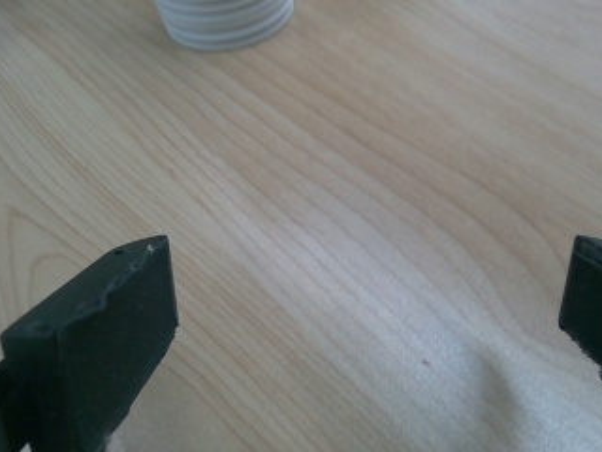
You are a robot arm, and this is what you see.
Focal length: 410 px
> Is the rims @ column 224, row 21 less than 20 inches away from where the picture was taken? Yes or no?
yes
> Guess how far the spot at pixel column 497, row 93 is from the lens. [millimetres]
Maybe 175 millimetres.
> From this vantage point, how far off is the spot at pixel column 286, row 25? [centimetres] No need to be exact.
Around 22 centimetres.
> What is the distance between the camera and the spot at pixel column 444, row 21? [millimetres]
Somewhere near 207 millimetres.
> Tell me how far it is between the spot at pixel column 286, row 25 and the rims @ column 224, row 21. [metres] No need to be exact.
I get 0.04 metres.
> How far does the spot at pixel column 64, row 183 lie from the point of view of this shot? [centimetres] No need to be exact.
About 18 centimetres from the camera.
